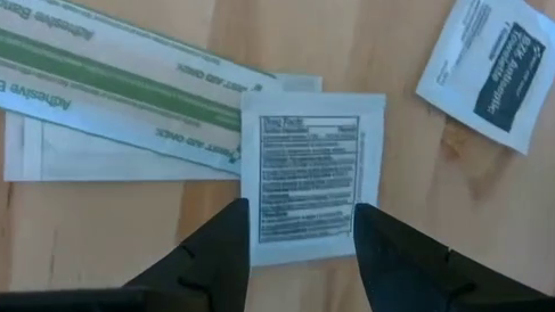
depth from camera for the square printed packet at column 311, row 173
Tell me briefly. 123 mm or so.
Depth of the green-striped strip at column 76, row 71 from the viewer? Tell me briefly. Depth: 100 mm.
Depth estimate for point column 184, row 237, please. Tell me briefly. Close to 115 mm.
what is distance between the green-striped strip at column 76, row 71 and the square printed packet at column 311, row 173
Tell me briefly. Roughly 76 mm.
